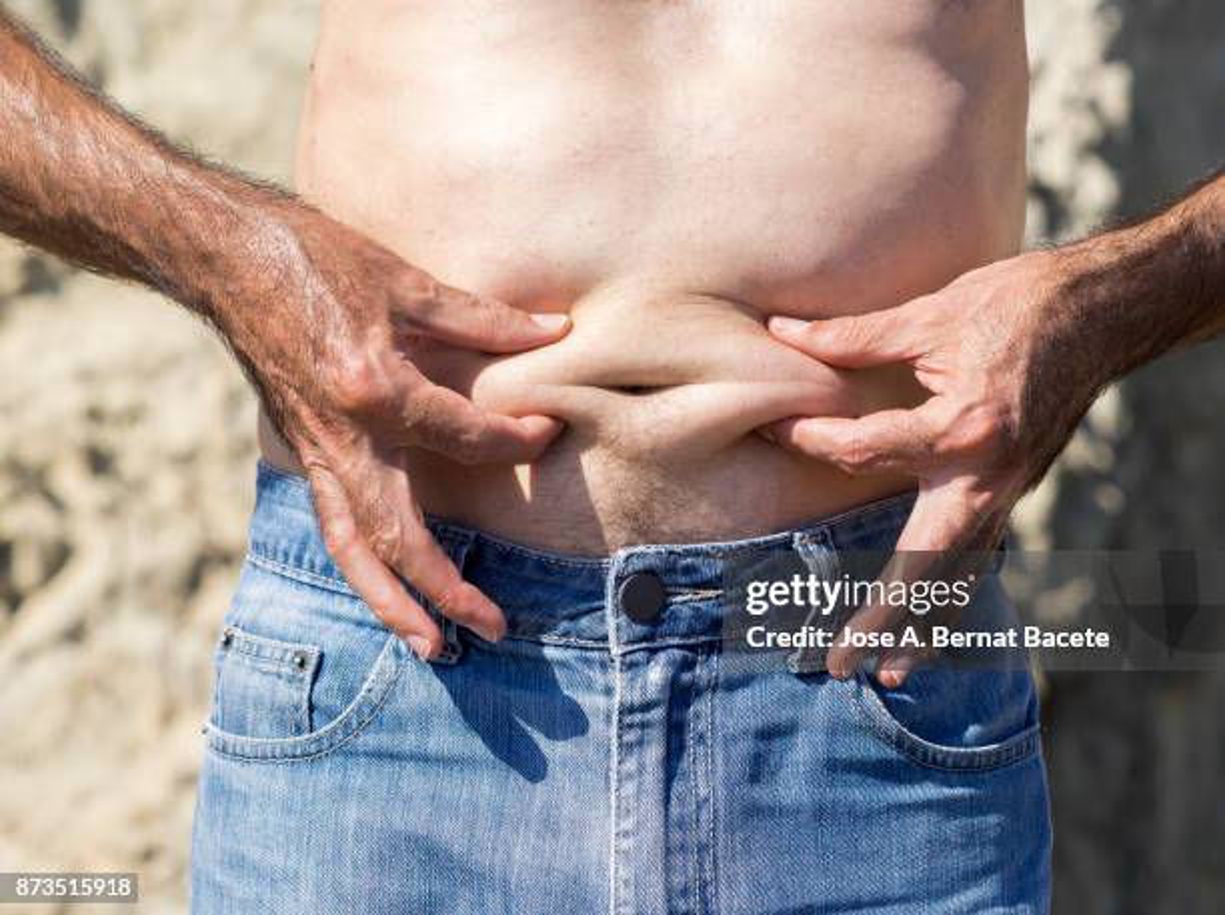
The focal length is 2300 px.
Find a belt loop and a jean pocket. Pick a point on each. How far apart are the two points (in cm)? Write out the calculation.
Belt loop: at (821, 569), depth ≈ 95.0 cm
Jean pocket: at (297, 669), depth ≈ 96.3 cm
Offset in the image plane ≈ 22.2 cm
Depth offset = 96.3 - 95.0 = 1.3 cm
Distance = sqrt(offset in the image plane^2 + depth offset^2) = sqrt(22.2^2 + 1.3^2) = 22.2 cm
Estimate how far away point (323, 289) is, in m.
0.915
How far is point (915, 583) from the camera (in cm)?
94.3
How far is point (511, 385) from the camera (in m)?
0.939
